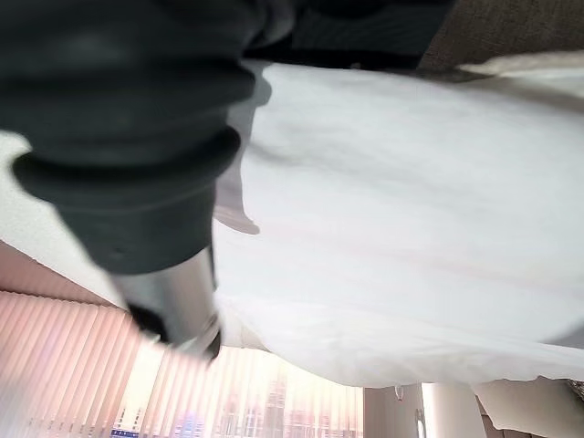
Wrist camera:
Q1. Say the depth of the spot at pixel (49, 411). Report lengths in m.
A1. 1.590 meters

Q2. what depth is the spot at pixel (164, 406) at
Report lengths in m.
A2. 1.753 meters

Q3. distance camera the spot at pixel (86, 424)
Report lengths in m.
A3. 1.615 meters

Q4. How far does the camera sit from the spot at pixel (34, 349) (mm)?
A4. 1686 millimeters

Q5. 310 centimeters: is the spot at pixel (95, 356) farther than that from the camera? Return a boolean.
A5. false

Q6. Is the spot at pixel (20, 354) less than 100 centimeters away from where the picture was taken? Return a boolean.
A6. false

